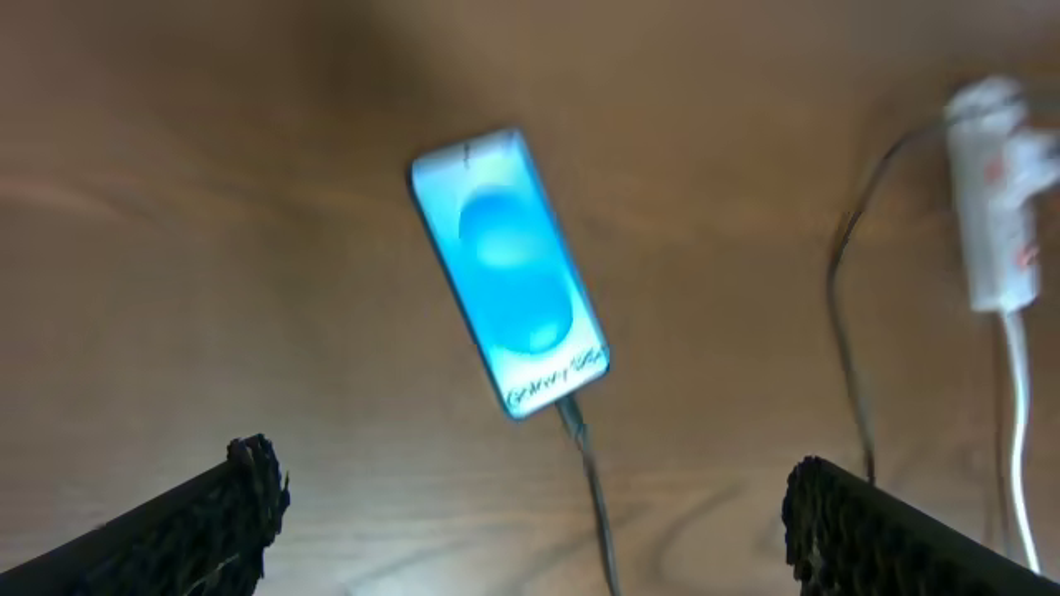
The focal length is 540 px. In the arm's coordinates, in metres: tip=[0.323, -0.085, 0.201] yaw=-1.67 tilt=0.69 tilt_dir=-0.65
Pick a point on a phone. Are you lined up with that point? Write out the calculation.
Phone: pixel (487, 214)
Where the gripper would land if lowered vertically: (376, 401)
Offset right in the image ≈ 0.058 m
Offset up in the image ≈ 0.107 m
Image right, in the arm's axes = (cos(yaw), sin(yaw)) = (cos(-1.67), sin(-1.67)) = (-0.099, -0.995)
Image up, in the arm's axes = (-sin(yaw), cos(yaw)) = (0.995, -0.099)
Move = offset right × image right + offset up × image up = 0.058 × (-0.099, -0.995) + 0.107 × (0.995, -0.099) = (0.101, -0.068) m
Goal = tip + move = (0.323, -0.085) + (0.101, -0.068) = (0.424, -0.153) m
Distance to move = √(0.101² + (-0.068)²) = 0.122 m
Lined up (within 0.02 m)? 0.122 ≥ 0.02, so no
